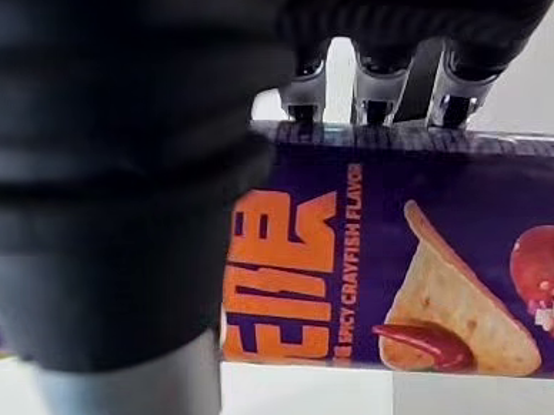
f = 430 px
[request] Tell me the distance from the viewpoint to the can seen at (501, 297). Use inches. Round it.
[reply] 4in from the camera.
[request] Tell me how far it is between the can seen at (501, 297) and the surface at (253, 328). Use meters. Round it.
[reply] My estimate is 0.07m.
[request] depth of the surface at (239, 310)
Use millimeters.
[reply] 122mm or so.
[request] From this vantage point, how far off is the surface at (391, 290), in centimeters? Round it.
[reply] 11cm from the camera.
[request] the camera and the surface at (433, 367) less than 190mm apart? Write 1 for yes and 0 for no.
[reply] 1
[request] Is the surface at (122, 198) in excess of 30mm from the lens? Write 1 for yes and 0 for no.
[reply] 1
